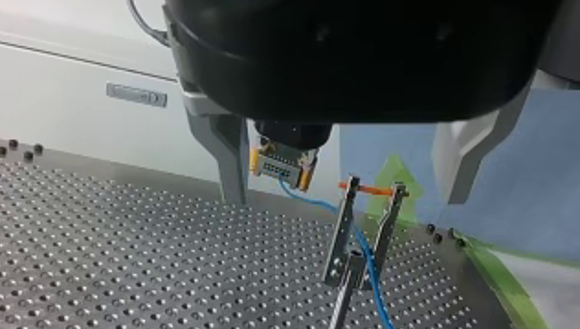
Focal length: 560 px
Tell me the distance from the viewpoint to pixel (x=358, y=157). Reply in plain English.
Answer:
Its depth is about 103.1 centimetres.
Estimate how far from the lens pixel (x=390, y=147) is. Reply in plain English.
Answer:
Maybe 104.5 centimetres.
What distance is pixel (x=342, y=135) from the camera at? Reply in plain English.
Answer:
I'd say 107.7 centimetres.
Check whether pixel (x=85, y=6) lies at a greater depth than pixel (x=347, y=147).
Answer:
yes
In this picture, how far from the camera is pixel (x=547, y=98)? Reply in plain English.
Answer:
Around 113.9 centimetres.
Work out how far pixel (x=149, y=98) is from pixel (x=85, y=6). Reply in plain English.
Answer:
34.0 centimetres or so.
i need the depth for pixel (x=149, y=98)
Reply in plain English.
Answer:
I'd estimate 113.0 centimetres.
